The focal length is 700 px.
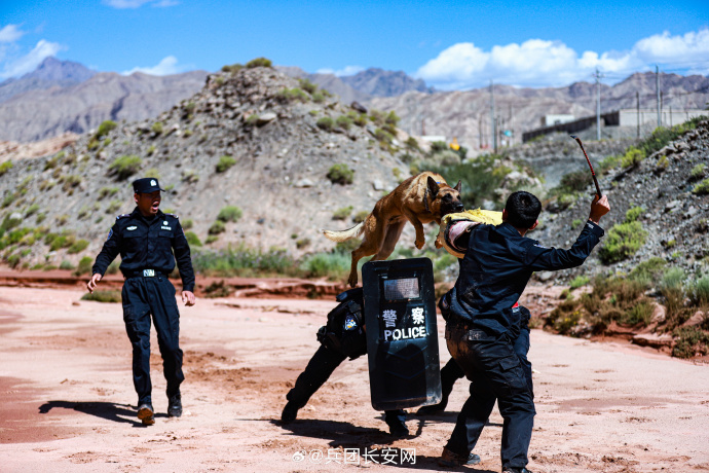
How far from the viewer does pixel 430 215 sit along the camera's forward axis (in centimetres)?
500

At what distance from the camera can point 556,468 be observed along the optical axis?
4730 mm

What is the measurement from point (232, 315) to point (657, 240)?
9.94 meters

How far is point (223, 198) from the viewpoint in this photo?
32.2 meters

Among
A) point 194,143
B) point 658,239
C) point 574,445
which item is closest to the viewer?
point 574,445

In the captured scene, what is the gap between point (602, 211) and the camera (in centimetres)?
431

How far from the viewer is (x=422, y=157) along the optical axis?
39.2 metres

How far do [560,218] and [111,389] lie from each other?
1365 centimetres

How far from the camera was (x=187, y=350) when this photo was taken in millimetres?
11625

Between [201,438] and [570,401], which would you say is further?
[570,401]

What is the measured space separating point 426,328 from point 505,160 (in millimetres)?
28996

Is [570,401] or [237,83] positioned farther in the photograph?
[237,83]

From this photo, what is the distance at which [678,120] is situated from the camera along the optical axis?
6306cm

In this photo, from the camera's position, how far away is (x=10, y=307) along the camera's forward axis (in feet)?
57.7

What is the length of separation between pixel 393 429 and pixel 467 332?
1615mm

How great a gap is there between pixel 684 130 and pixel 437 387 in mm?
16628

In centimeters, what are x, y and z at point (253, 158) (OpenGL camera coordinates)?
(-501, 384, -3456)

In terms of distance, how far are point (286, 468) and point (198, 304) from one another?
48.5 feet

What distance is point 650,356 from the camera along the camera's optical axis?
1016 centimetres

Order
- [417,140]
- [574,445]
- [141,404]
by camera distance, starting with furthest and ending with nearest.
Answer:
1. [417,140]
2. [141,404]
3. [574,445]

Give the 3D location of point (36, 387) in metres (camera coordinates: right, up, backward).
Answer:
(-3.72, -1.76, -8.16)

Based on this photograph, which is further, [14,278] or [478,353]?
[14,278]

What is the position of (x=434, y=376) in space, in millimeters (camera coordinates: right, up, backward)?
(618, -1089, -5418)
